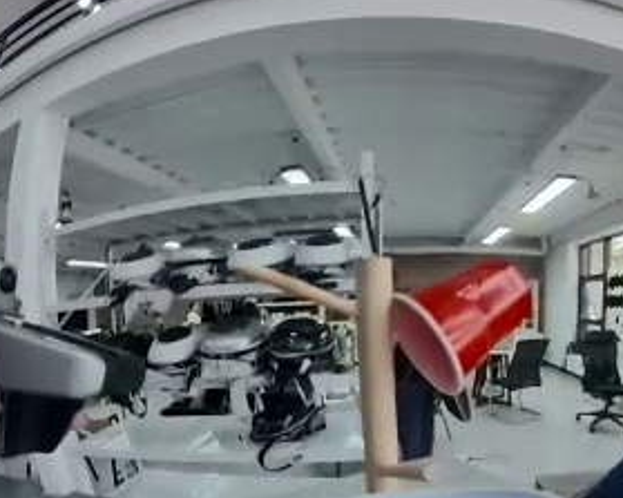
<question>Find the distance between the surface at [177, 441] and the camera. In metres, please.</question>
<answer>The surface at [177, 441] sits about 1.82 m away.</answer>
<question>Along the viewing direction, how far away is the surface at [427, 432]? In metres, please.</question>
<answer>Its depth is about 1.99 m.</answer>
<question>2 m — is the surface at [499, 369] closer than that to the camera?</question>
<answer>Nope</answer>
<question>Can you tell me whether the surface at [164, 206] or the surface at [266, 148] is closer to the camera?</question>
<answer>The surface at [164, 206] is closer to the camera.</answer>
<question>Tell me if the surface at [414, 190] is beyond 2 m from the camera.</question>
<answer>Yep</answer>
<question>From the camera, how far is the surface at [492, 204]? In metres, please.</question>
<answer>Its depth is about 4.22 m.</answer>
